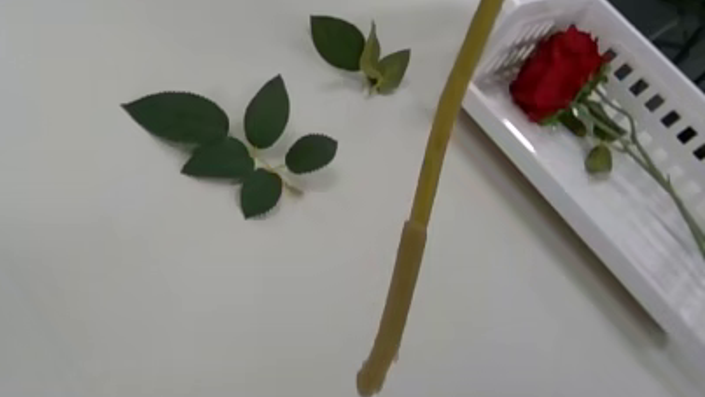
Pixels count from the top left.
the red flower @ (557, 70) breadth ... 64 mm.
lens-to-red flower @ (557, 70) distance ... 720 mm.
